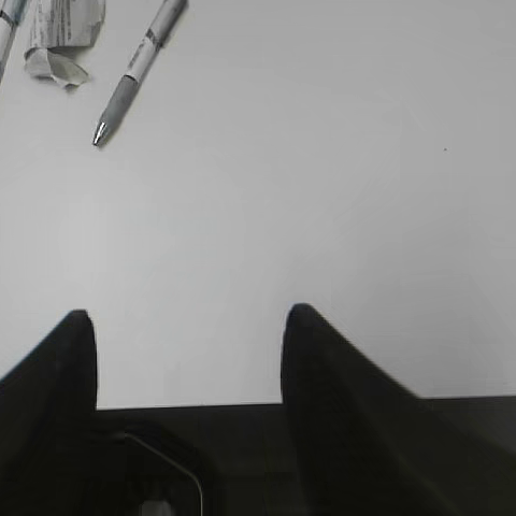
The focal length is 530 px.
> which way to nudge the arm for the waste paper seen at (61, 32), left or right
left
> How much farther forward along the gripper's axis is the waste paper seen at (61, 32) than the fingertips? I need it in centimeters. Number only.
29.7
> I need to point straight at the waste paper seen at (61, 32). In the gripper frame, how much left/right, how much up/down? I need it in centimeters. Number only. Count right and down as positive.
(-8.4, -5.1)
